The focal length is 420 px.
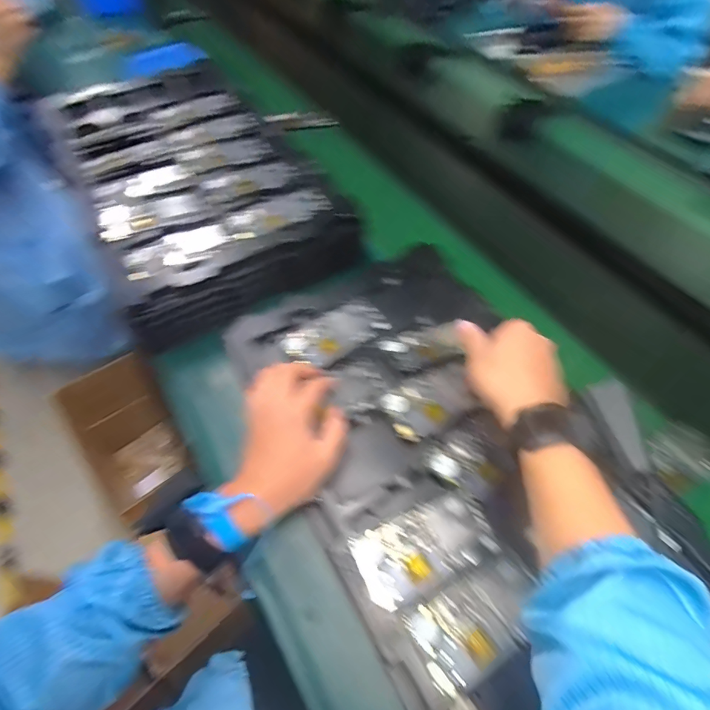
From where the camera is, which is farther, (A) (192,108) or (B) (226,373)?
(A) (192,108)

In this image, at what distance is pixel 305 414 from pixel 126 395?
800 mm

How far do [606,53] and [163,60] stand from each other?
1119 mm

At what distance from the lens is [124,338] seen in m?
1.10

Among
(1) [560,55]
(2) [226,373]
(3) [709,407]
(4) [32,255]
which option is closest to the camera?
(2) [226,373]

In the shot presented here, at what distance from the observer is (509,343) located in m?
0.40

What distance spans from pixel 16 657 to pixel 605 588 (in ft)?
1.32

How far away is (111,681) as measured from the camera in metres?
0.35

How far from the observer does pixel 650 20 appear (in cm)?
108.1

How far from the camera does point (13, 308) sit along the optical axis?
3.072 ft

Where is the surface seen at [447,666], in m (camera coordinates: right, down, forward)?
(0.077, 0.257, 0.345)

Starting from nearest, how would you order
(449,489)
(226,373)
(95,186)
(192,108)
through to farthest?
(449,489)
(226,373)
(95,186)
(192,108)

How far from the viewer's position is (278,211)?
58.3 centimetres

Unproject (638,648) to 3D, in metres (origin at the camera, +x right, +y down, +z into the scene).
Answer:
(0.138, 0.143, 0.205)

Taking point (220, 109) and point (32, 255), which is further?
point (32, 255)

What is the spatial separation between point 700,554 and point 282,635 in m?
0.41

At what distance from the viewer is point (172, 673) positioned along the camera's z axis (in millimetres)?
576

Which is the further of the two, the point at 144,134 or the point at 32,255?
the point at 32,255

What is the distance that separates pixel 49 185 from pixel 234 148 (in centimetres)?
47.8

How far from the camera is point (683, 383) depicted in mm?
1000

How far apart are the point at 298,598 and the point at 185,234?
1.510 feet

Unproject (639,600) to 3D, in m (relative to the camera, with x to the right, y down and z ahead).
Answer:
(0.147, 0.127, 0.217)

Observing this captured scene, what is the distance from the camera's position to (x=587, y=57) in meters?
1.10
